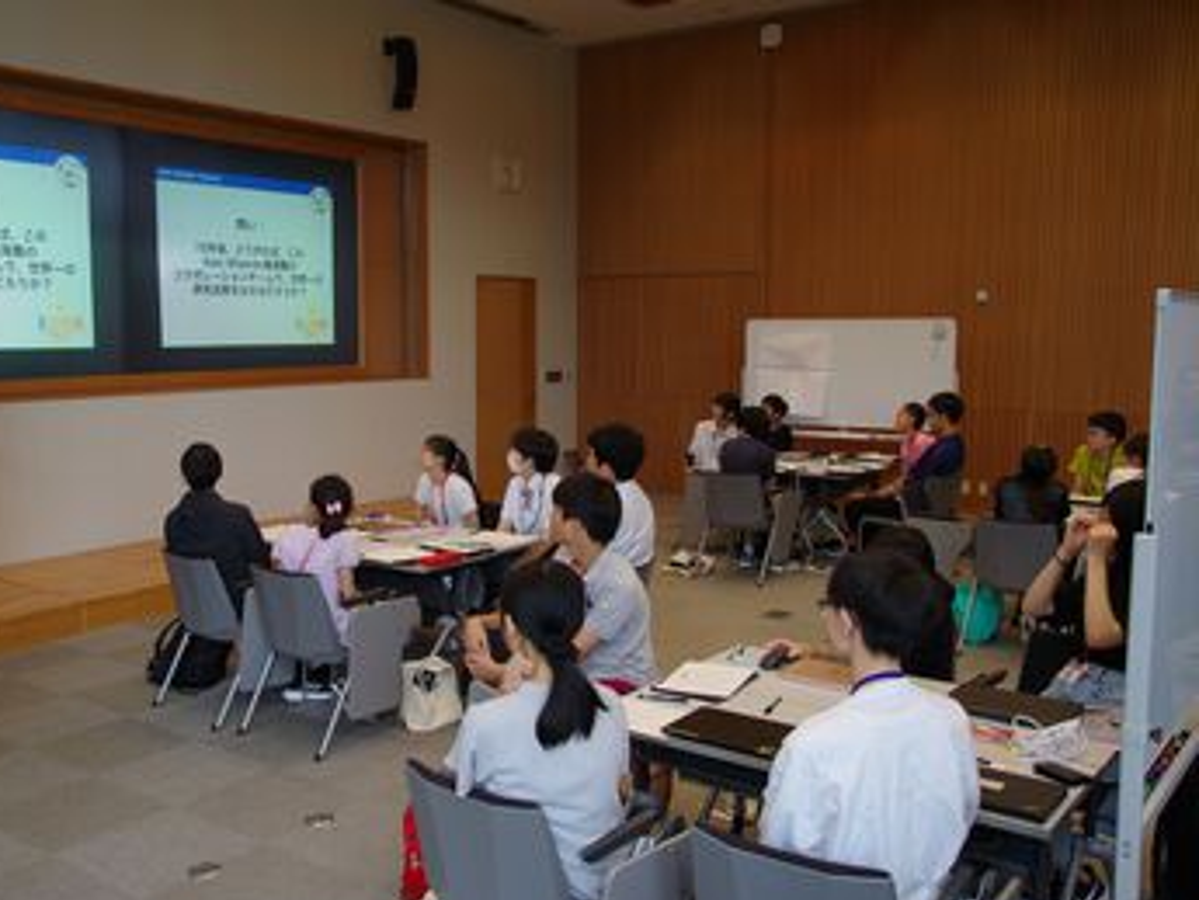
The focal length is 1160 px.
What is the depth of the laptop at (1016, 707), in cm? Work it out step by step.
Edge pixels: (950, 691), (1078, 717)
Physical size ≈ 35.9 cm
Size in the image = sqrt((1078 - 950)^2 + (717 - 691)^2) = 131 px
Distance from the camera = focal length * physical size / size in the image = 1160 * 35.9 / 131 = 317.9 cm
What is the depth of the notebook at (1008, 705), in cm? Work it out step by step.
Edge pixels: (950, 691), (1077, 716)
Physical size ≈ 35.5 cm
Size in the image = sqrt((1077 - 950)^2 + (716 - 691)^2) = 129 px
Distance from the camera = focal length * physical size / size in the image = 1160 * 35.5 / 129 = 319.2 cm
